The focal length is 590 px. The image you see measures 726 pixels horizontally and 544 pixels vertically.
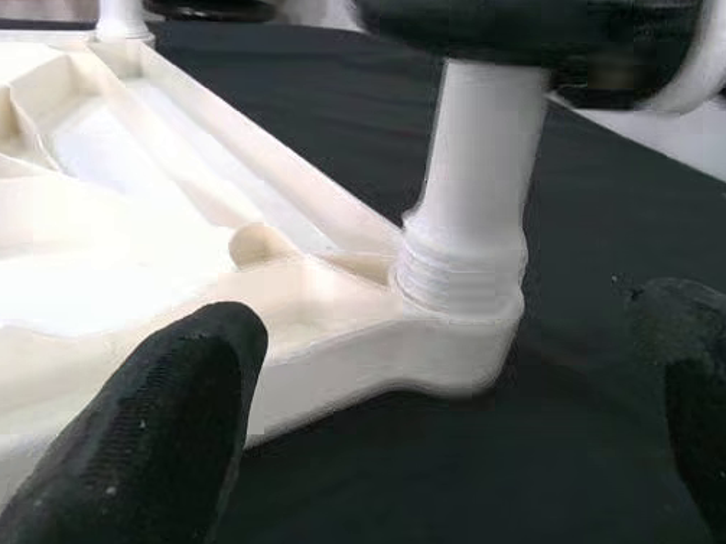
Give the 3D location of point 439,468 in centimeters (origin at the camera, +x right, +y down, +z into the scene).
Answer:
(2.7, 6.9, 20.8)

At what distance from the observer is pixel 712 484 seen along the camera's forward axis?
0.07m

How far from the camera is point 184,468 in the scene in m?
0.07

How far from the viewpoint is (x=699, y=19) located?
0.16m

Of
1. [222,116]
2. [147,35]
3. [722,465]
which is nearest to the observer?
[722,465]

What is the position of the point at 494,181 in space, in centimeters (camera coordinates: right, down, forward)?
(4.5, -3.1, 19.6)

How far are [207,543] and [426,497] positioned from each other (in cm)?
13.4

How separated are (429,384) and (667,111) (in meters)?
0.13

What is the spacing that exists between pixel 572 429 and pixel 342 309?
0.10m

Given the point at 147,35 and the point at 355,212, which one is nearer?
the point at 355,212

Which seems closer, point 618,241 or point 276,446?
point 276,446

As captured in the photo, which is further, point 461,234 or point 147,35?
point 147,35

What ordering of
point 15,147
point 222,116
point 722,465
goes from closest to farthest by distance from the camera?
1. point 722,465
2. point 15,147
3. point 222,116

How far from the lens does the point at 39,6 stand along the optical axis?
3.912 ft

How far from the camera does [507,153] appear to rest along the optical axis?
19.1 centimetres

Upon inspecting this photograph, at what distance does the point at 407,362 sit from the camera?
0.22 metres

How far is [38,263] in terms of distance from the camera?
0.868ft

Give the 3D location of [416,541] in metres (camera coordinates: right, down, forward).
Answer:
(0.017, 0.084, 0.183)

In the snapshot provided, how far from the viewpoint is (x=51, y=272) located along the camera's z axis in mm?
260

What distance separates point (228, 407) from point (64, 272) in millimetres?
207

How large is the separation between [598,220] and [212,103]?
288mm

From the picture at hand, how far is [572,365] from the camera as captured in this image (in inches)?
10.21
